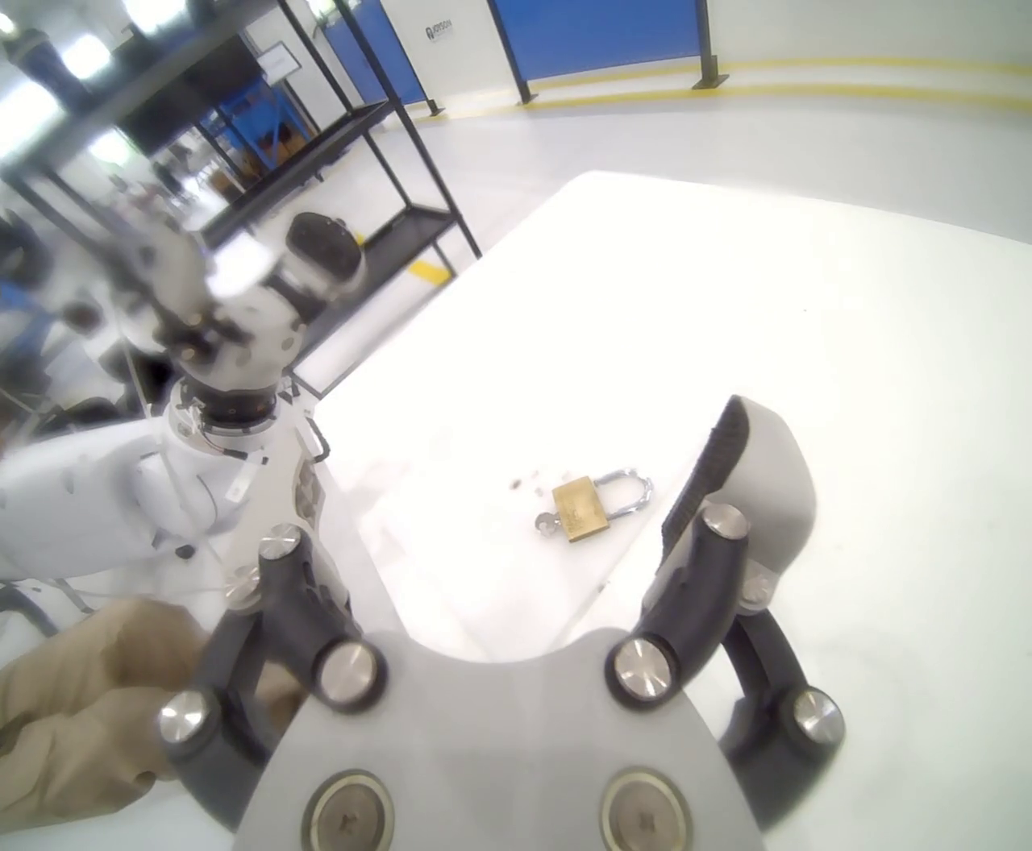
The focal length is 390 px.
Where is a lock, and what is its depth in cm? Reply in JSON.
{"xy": [582, 515], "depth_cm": 31.0}
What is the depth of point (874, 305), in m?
0.31
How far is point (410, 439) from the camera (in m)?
0.45
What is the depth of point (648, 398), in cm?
35.0
